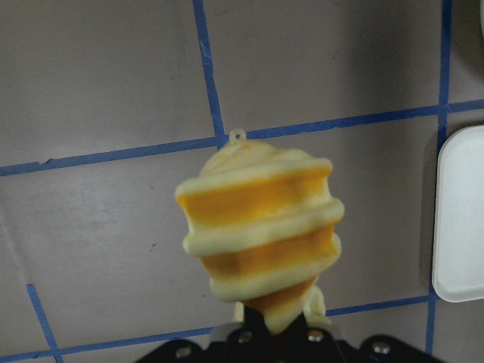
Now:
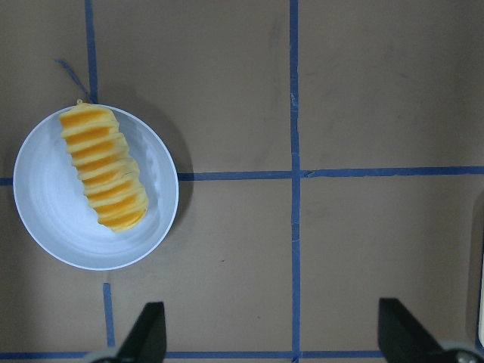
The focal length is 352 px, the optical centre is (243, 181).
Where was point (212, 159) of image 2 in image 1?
[118, 135]
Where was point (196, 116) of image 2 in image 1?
[87, 83]
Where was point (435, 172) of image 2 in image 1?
[379, 118]
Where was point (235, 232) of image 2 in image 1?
[162, 213]
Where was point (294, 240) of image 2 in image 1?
hidden
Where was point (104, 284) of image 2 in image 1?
[27, 286]
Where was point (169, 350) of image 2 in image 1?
[114, 339]
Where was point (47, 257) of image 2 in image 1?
out of view
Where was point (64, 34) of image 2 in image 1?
out of view
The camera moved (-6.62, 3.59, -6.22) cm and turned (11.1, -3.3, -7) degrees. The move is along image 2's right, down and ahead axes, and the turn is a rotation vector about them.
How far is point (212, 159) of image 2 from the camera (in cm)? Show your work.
Match in image 1: (118, 135)
Lens distortion: small
With the camera's turn undone = (118, 135) rotated by (-11.1, 3.3, 7) degrees = (144, 190)
Disparity in x = 144 - 212 = -68 px
Pixels from centre = 144 - 243 = -99 px
Depth = (focal length * move right - pixels from centre * move ahead) / disparity = (352 * (-6.62) - (-99) * (-6.22)) / (-68) = (-2330.24 - 615.78) / (-68) = -2946.02 / (-68) = 43.3 cm
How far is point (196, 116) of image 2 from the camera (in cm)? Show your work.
Match in image 1: (87, 83)
Lens distortion: small
With the camera's turn undone = (87, 83) rotated by (-11.1, 3.3, 7) degrees = (124, 139)
Disparity in x = 124 - 196 = -72 px
Pixels from centre = 124 - 243 = -119 px
Depth = (focal length * move right - pixels from centre * move ahead) / disparity = (352 * (-6.62) - (-119) * (-6.22)) / (-72) = (-2330.24 - 740.18) / (-72) = -3070.42 / (-72) = 42.6 cm
